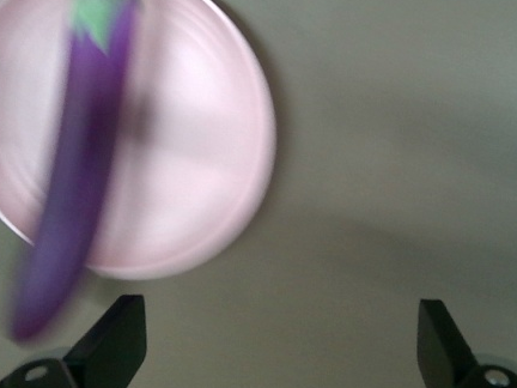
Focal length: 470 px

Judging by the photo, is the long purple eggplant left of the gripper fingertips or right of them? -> left
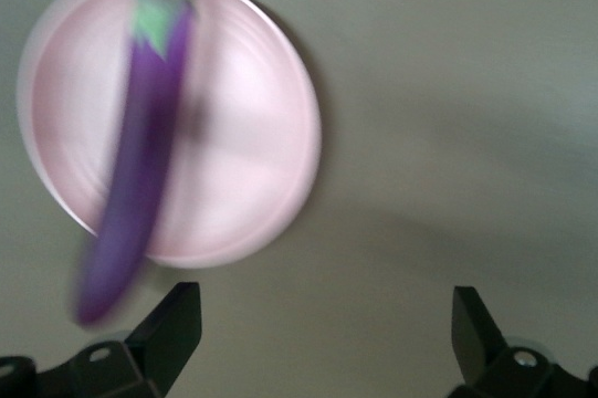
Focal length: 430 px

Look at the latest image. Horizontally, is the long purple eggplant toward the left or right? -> left
